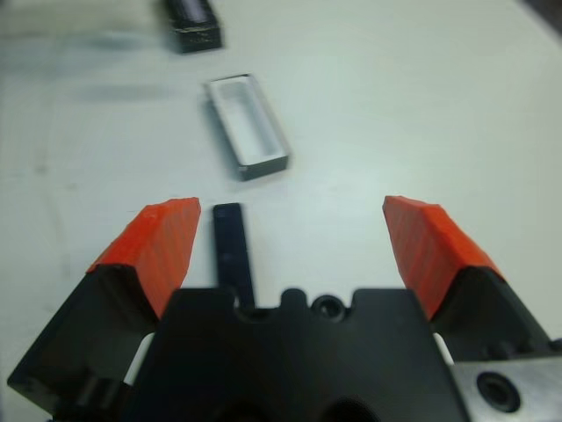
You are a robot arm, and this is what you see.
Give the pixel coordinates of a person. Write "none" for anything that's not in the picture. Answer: none
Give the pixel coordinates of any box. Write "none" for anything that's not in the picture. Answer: (248, 124)
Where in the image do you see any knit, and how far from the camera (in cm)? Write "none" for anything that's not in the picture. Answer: none
